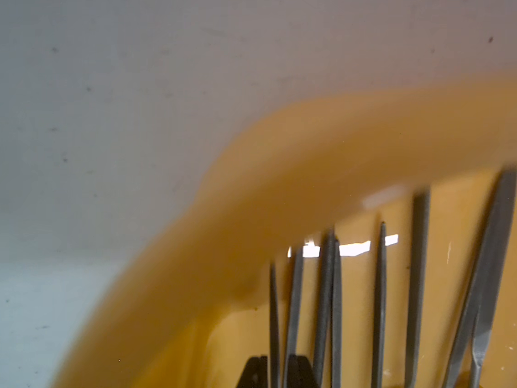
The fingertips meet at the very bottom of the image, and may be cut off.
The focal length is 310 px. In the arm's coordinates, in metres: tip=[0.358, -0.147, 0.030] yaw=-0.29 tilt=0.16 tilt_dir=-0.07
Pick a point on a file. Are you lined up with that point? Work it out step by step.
File: at (276, 307)
Spot straight below the gripper: (273, 321)
Gap right in the image: about 0.001 m
Gap up in the image: about 0.006 m
Image right, in the arm's axes = (cos(yaw), sin(yaw)) = (cos(-0.29), sin(-0.29)) = (0.958, -0.286)
Image up, in the arm's axes = (-sin(yaw), cos(yaw)) = (0.286, 0.958)
Move = gap right * image right + gap up * image up = 0.001 * (0.958, -0.286) + 0.006 * (0.286, 0.958) = (0.003, 0.005) m
Target = tip + move = (0.358, -0.147) + (0.003, 0.005) = (0.361, -0.142) m
Distance to move = sqrt(0.003^2 + 0.005^2) = 0.006 m
Lined up (within 0.02 m)? 0.006 < 0.02, so yes
